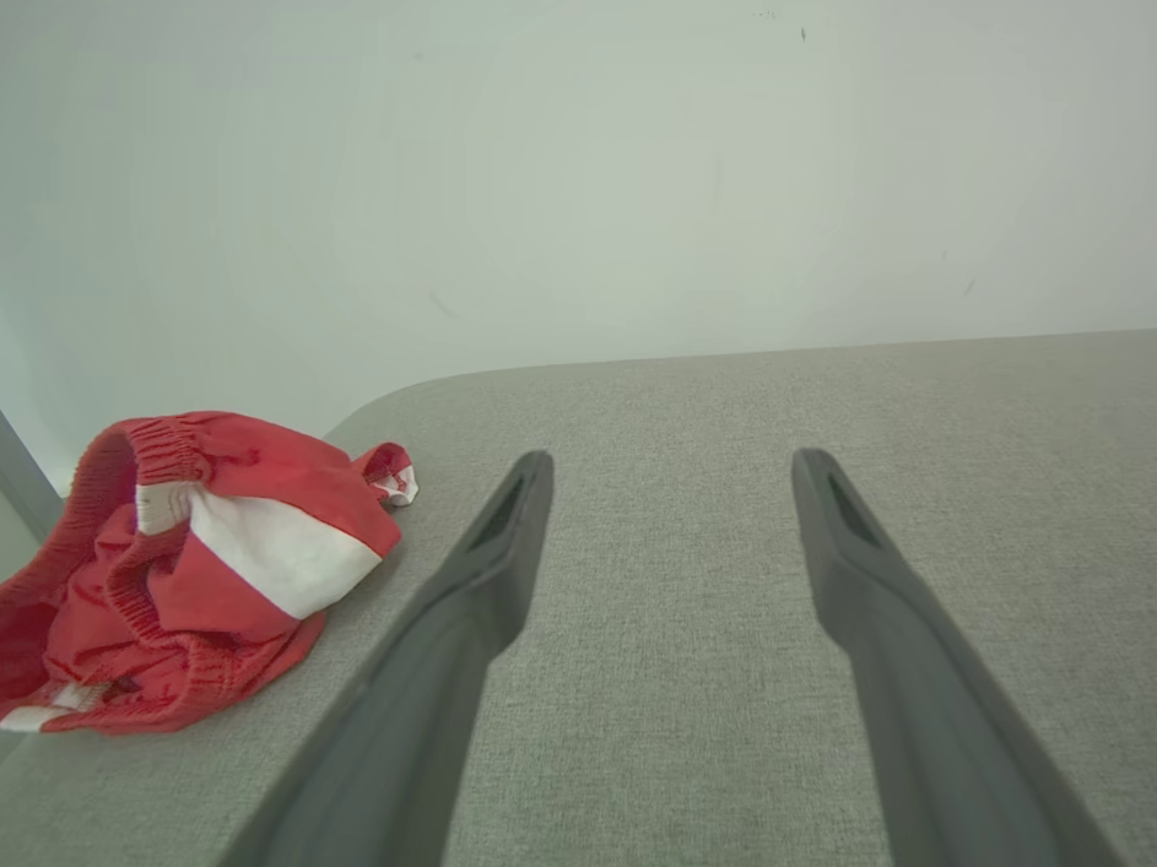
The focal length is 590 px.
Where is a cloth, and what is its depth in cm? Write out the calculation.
Position in the image: (226, 527)
Edges: (70, 498), (300, 660)
Size in pixels = √((300 - 70)² + (660 - 498)²) = 281 px
True size ≈ 11.1 cm
Distance = focal length · true size / size in pixels = 590 · 11.1 / 281 = 23.3 cm
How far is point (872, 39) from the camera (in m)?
0.53
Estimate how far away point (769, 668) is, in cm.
23.0
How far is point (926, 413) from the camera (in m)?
0.36
